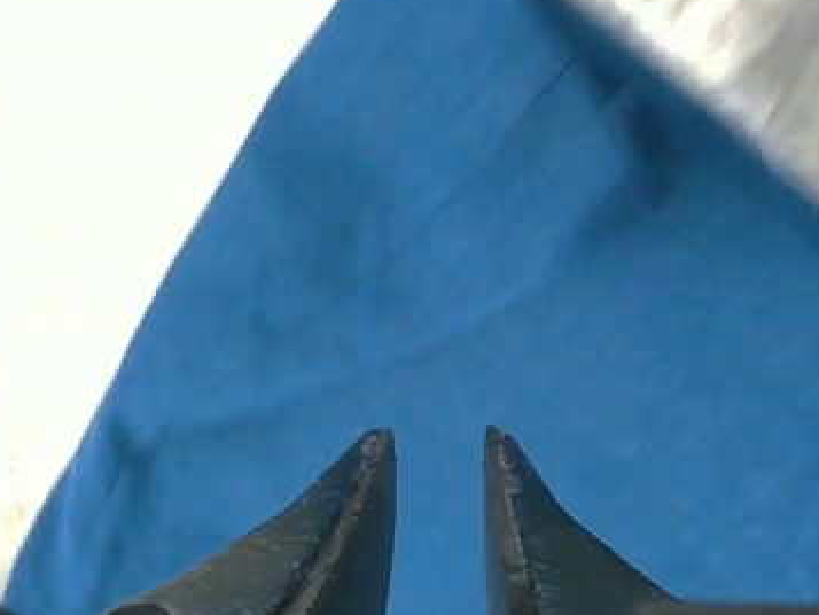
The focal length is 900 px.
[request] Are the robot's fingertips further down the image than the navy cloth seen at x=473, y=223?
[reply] yes
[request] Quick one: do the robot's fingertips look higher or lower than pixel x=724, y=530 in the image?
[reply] higher
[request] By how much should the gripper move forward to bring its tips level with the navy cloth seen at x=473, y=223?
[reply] 6.6 cm
